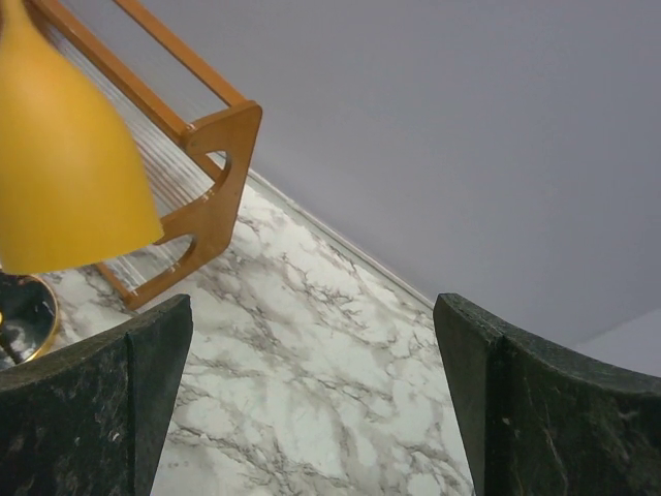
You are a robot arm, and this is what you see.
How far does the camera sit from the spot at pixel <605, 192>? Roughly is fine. The spot at pixel <605, 192> sits 517 millimeters from the camera.
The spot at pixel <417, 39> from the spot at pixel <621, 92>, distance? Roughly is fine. The actual distance between the spot at pixel <417, 39> and the spot at pixel <621, 92> is close to 242 millimeters.
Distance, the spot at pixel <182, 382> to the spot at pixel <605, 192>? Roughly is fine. The actual distance between the spot at pixel <182, 382> and the spot at pixel <605, 192> is close to 615 millimeters.
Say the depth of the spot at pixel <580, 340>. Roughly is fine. The distance from the camera to the spot at pixel <580, 340> is 681 millimeters.
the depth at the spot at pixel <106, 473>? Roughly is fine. Looking through the camera, the spot at pixel <106, 473> is about 90 millimeters away.
